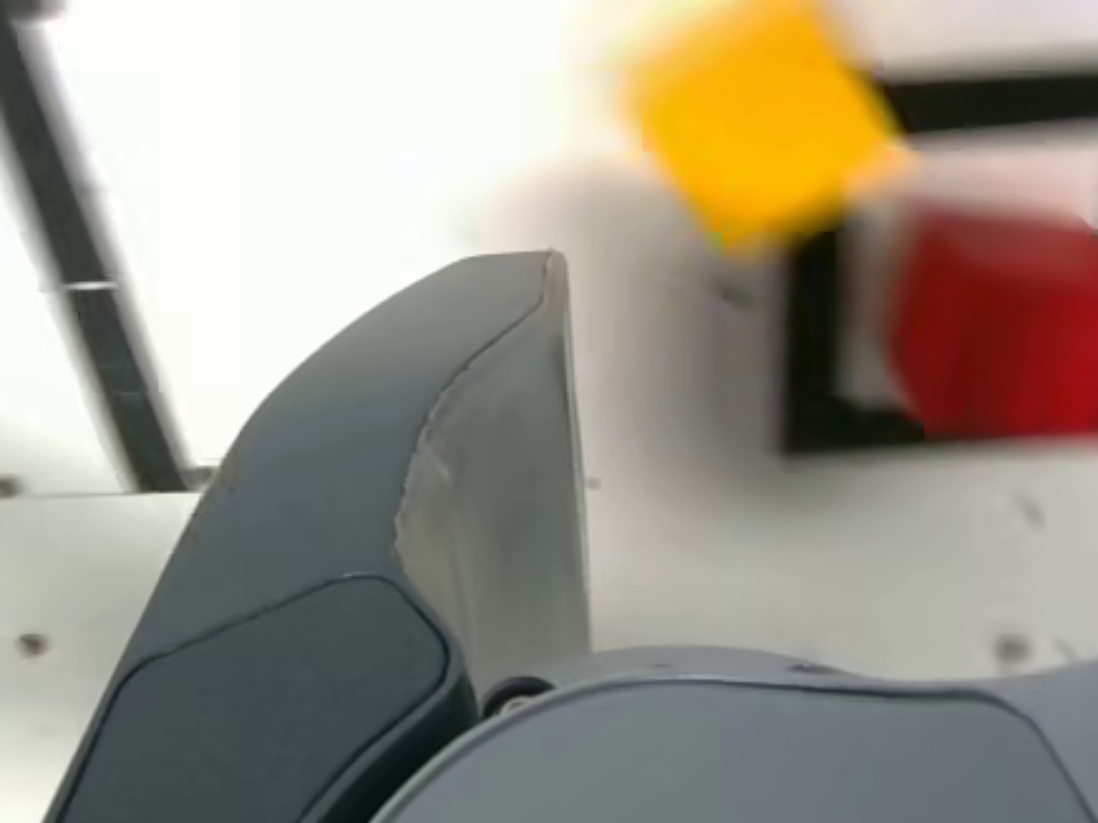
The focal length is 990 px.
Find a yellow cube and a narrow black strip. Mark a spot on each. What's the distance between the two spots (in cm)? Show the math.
Yellow cube: pixel (771, 137), depth ≈ 18.7 cm
Narrow black strip: pixel (11, 74), depth ≈ 23.1 cm
Difference across the image ≈ 17.2 cm
Depth difference = 23.1 − 18.7 = 4.4 cm
Total distance = √(difference across the image² + depth difference²) = √(17.2² + 4.4²) = 17.8 cm
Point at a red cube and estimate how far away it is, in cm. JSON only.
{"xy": [1018, 315], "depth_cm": 20.1}
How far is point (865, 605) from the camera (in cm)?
30.0
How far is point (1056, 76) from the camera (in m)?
0.219
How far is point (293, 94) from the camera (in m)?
0.230
